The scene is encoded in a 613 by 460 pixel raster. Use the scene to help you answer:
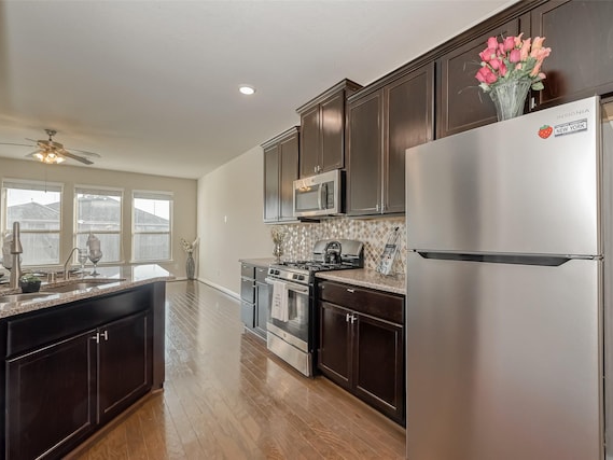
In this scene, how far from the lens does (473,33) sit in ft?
6.05

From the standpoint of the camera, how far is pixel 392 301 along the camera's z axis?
202 cm

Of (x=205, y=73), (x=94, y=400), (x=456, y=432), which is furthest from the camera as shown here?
(x=205, y=73)

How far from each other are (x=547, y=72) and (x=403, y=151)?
3.10 ft

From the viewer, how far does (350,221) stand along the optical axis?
338cm

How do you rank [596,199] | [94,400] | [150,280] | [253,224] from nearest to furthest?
[596,199]
[94,400]
[150,280]
[253,224]

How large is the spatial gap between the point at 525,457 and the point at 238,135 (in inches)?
177

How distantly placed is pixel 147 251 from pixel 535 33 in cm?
835

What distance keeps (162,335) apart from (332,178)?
1990 mm

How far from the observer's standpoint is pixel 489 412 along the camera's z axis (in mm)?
1360

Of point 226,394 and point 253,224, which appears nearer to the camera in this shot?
point 226,394

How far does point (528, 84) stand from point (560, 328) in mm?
1056

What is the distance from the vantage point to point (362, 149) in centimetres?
269

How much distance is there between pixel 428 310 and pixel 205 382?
204cm

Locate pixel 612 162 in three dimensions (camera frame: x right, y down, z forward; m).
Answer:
(1.39, -0.31, 1.37)

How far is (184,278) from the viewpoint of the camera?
8370 millimetres

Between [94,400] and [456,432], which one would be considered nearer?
[456,432]

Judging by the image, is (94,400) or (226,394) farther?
(226,394)

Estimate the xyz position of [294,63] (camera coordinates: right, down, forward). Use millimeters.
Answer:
(-94, -1377, 2567)

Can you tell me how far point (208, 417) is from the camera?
7.17ft

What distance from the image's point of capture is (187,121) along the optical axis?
4013 millimetres

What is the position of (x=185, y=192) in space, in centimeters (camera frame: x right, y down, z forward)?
(-324, -102, 849)

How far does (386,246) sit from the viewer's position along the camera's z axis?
2716mm
